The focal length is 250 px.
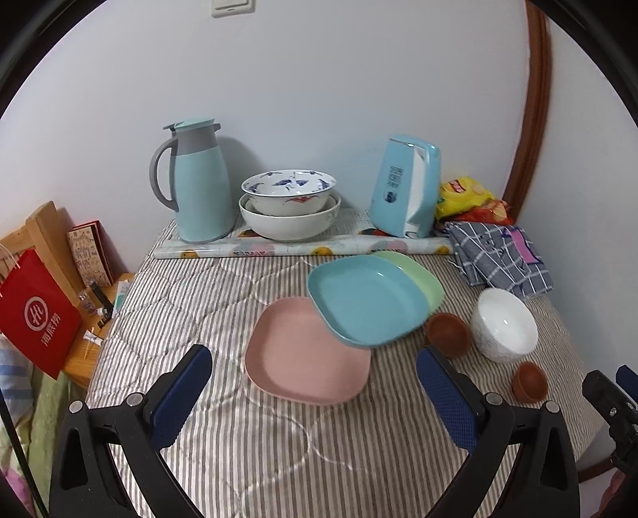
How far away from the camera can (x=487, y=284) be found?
413 mm

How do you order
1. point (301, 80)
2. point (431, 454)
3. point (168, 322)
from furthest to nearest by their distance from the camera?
point (301, 80) > point (168, 322) > point (431, 454)

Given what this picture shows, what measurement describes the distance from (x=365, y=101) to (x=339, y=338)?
493mm

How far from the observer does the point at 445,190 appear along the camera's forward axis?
20.51 inches

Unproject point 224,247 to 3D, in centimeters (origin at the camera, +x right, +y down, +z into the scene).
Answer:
(-16.5, -5.4, 42.3)

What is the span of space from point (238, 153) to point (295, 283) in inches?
13.12

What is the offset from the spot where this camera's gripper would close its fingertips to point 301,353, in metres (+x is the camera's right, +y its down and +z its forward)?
(-0.017, 0.062, 0.167)

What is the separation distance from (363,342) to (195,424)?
0.214 metres

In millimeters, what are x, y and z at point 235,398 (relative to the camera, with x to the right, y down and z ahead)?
(-93, 142, 251)

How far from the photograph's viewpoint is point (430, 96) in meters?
0.416

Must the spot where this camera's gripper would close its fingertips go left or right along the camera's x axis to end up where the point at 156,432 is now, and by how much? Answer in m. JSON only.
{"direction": "left", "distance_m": 0.051}

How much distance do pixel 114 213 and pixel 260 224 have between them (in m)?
0.506

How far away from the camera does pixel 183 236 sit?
0.454 m

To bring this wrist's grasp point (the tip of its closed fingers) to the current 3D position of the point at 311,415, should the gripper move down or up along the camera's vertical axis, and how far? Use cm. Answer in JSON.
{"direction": "down", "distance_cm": 12.0}

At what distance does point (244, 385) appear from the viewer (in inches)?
10.43

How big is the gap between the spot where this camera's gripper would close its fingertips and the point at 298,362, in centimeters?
17.4

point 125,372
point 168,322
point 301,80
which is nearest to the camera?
point 125,372

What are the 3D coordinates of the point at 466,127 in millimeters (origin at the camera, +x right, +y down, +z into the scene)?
(398, -393, 463)

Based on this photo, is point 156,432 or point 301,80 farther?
point 301,80

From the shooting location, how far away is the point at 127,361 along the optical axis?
262mm

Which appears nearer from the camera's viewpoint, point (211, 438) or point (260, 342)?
point (211, 438)

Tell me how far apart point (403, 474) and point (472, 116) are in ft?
2.475

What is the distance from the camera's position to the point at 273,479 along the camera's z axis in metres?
0.186

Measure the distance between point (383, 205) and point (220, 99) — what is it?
1.389 feet

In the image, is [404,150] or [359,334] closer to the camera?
[359,334]

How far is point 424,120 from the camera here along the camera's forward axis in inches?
18.11

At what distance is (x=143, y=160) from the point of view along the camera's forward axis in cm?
44.5
